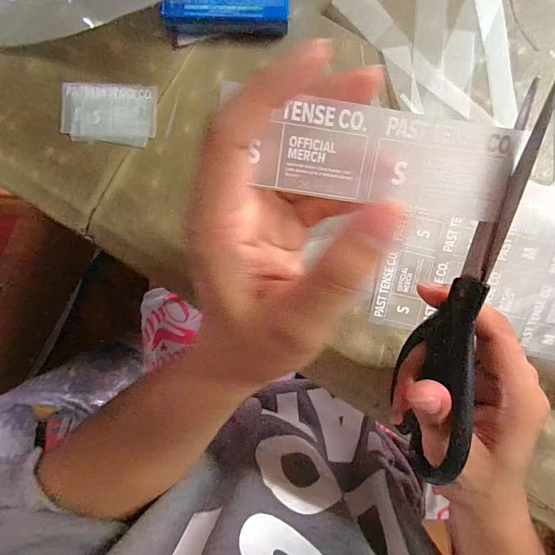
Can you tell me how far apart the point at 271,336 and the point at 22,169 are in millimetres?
253

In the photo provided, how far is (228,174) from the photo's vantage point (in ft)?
0.390

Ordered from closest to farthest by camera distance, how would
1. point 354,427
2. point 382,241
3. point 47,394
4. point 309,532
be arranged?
point 382,241, point 309,532, point 354,427, point 47,394

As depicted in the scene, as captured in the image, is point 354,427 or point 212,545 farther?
point 354,427

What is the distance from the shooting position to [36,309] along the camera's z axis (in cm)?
89.6

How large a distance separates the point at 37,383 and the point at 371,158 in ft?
2.829

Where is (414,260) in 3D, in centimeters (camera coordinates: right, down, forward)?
(10.5, -1.4, 25.7)

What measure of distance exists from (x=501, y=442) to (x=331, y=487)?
0.606 ft

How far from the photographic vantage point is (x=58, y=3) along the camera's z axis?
25.3cm

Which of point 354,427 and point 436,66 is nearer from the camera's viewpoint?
point 436,66

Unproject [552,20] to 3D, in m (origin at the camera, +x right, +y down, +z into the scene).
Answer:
(0.208, -0.194, 0.229)

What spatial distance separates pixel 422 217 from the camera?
9.70 inches

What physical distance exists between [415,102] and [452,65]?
4.0cm

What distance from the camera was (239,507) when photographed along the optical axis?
0.851ft

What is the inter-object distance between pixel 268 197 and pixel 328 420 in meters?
0.317

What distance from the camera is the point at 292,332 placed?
12.9 cm

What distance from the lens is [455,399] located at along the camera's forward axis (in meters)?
0.158

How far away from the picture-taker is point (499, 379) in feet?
0.549

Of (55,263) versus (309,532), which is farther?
(55,263)

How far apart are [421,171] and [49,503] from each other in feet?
0.921

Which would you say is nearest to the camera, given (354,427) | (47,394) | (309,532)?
(309,532)

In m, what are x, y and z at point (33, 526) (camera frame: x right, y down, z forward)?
(-0.137, 0.140, 0.228)

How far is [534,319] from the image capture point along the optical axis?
0.251 m
